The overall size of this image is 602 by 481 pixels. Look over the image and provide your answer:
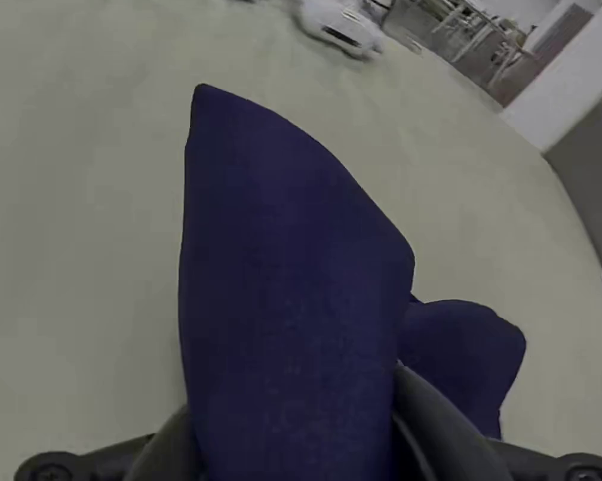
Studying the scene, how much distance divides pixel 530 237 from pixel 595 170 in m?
0.698

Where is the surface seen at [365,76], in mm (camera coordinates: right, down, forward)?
(113, -294, 553)

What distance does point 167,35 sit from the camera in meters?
0.350

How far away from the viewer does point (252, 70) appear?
0.392 m

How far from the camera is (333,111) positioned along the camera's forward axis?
16.95 inches

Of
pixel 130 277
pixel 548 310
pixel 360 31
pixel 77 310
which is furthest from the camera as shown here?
pixel 360 31

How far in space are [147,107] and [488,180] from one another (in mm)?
594

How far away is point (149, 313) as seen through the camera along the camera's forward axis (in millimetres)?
200

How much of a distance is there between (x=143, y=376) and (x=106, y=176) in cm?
14.8

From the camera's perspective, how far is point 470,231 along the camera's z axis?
17.45 inches

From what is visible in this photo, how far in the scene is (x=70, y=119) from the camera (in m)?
0.235

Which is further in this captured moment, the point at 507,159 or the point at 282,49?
the point at 507,159

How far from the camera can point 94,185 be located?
22.3 centimetres

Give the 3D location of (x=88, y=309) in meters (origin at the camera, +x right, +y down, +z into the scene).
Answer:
(-0.130, 0.045, 0.181)

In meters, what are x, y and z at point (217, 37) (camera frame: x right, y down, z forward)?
(-0.119, -0.274, 0.400)

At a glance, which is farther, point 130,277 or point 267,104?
point 267,104

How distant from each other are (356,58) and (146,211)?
0.534 meters

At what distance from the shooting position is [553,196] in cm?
83.3

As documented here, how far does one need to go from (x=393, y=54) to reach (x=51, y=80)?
0.764 meters

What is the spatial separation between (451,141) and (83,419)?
67.2 cm

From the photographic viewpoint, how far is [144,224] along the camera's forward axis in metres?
0.230

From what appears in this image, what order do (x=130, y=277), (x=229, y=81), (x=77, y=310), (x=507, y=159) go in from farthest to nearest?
1. (x=507, y=159)
2. (x=229, y=81)
3. (x=130, y=277)
4. (x=77, y=310)

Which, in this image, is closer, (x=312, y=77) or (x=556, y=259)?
(x=312, y=77)
